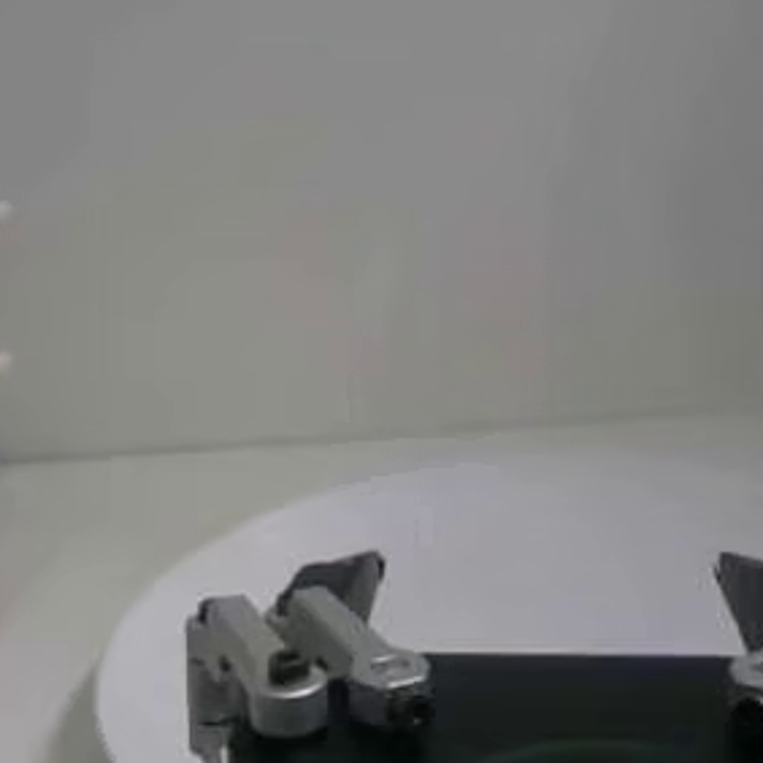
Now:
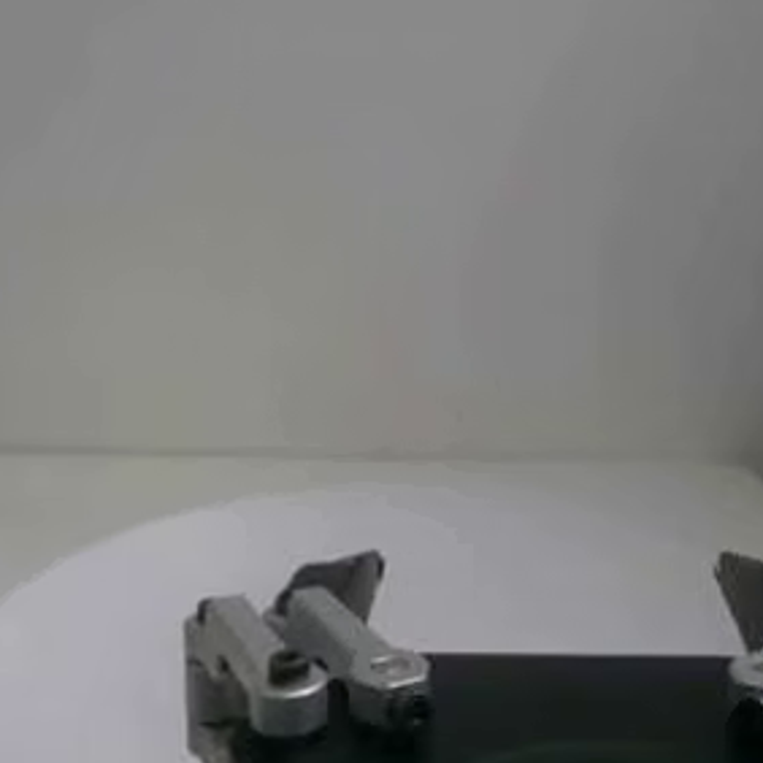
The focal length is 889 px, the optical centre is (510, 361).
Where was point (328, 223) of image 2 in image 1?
[400, 198]
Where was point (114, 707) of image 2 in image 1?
hidden
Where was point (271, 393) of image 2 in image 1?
[359, 376]
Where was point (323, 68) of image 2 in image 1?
[380, 40]
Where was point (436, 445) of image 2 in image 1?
[529, 413]
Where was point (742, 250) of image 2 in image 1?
out of view
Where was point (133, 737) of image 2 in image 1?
hidden
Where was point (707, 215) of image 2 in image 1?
out of view
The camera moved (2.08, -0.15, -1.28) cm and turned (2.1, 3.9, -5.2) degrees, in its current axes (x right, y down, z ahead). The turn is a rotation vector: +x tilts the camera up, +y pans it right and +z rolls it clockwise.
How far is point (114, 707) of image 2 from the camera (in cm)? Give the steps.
Match in image 1: hidden, so can't triangulate
Estimated depth ~ 32.2 cm
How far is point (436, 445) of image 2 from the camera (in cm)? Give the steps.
Match in image 1: (529, 413)
Lens distortion: small
With the camera's turn undone = (529, 413) rotated by (-2.1, -3.9, 5.2) degrees = (462, 445)
Shift in x = 462 - 436 = 26 px
Pixels from centre = 462 - 510 = -48 px
Depth = (focal length * move right - pixels from centre * move ahead) / shift = (889 * 2.08 - (-48) * (-1.28)) / 26 = (1849.12 - 61.44) / 26 = 1787.68 / 26 = 68.8 cm
